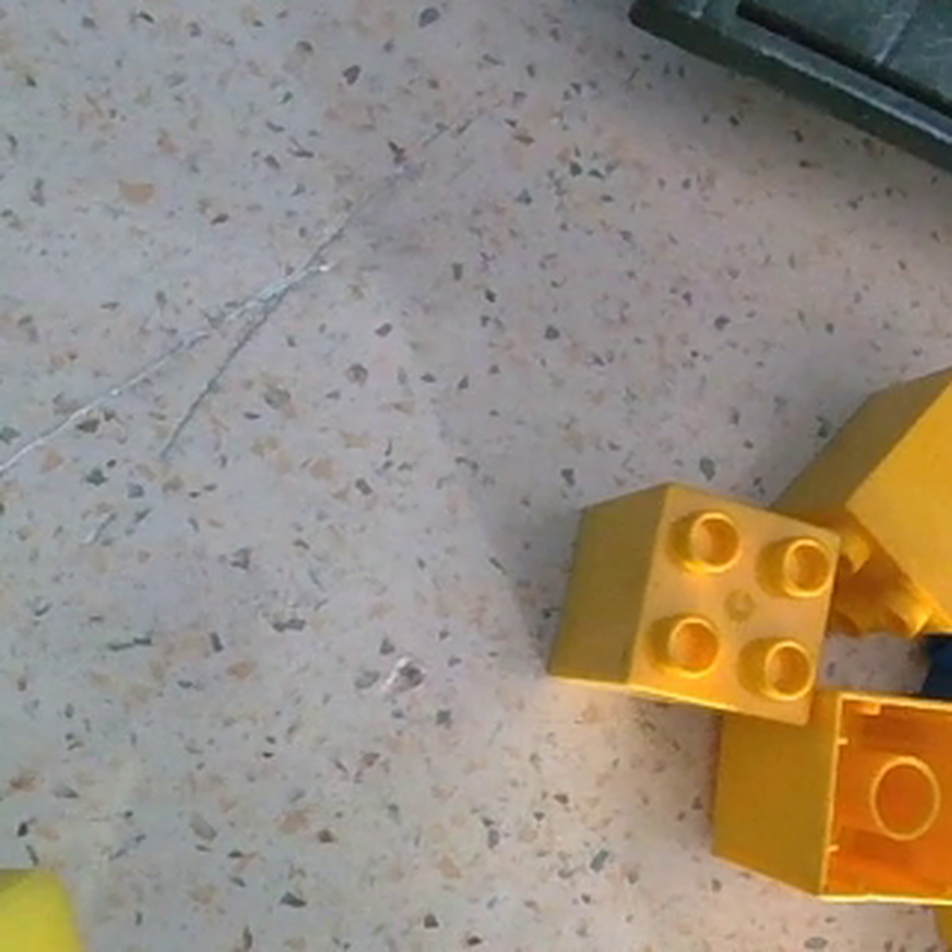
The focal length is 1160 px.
Discarding the one that sits lower in the picture, which of the yellow four-stud brick at (698, 603) or the upturned yellow brick at (861, 796) is kept? The yellow four-stud brick
To nest the yellow four-stud brick at (698, 603) onto the upturned yellow brick at (861, 796), which horizontal direction must the yellow four-stud brick at (698, 603) move as the camera sees it: left or right? Right
With y measured upward from the image's bottom edge, which of the upturned yellow brick at (861, 796) or the yellow four-stud brick at (698, 603) comes first when sorting by y ascending? The upturned yellow brick
